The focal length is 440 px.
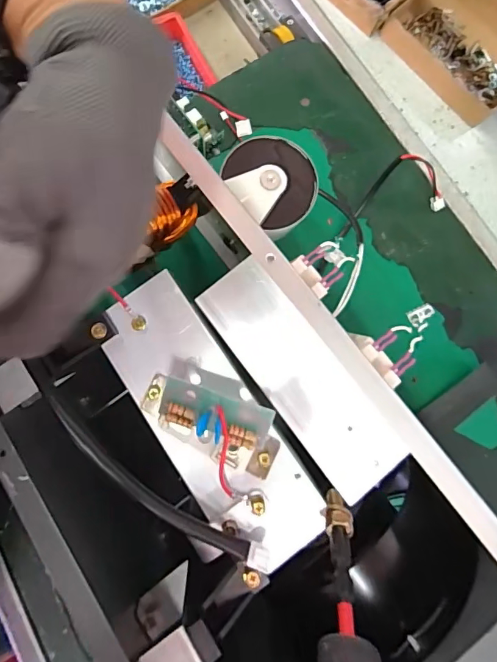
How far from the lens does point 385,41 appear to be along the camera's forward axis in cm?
48.7

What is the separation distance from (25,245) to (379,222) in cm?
44.3

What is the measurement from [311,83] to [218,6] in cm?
23.4

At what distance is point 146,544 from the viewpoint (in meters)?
0.434

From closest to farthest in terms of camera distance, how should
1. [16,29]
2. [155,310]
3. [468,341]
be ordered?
[16,29] → [155,310] → [468,341]

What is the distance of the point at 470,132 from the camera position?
1.675 feet

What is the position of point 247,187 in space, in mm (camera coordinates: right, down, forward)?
(-2, -119, 322)

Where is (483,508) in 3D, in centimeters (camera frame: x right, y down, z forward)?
(12.4, 8.2, 28.7)

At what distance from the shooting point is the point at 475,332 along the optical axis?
52.0 cm

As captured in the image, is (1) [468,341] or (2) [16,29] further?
(1) [468,341]

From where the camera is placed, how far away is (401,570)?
1.210ft

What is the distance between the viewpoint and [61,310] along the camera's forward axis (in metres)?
0.154

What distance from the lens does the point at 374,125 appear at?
49.4 centimetres

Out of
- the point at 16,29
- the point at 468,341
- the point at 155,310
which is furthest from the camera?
the point at 468,341

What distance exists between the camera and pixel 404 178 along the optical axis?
1.652 ft

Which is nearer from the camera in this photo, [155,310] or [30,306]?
[30,306]

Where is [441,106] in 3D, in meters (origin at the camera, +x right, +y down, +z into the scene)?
(0.241, -0.290, 0.505)

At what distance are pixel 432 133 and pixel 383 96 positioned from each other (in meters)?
0.075

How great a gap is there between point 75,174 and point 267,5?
1.951 ft

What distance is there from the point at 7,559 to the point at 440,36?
2.520 feet

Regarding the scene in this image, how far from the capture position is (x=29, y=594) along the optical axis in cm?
51.4

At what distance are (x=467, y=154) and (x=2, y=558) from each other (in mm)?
676
